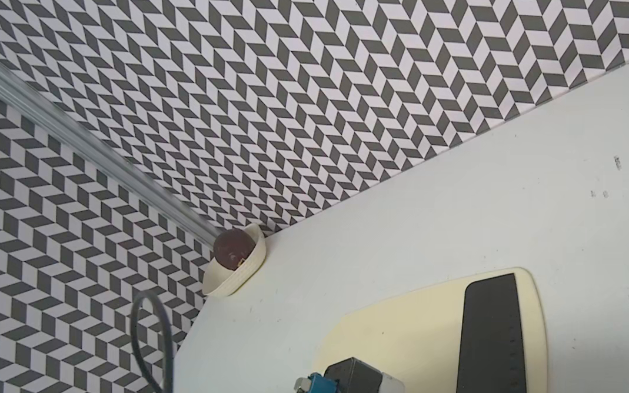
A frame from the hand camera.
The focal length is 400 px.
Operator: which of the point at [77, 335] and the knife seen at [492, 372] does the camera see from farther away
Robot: the point at [77, 335]
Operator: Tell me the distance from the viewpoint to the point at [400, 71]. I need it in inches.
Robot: around 22.3 in
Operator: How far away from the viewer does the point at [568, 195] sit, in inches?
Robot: around 14.1 in
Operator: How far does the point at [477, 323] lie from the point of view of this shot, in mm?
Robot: around 336 mm
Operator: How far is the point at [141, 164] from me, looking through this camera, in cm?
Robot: around 88.2 cm
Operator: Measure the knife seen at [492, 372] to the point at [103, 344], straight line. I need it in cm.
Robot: around 74.9 cm
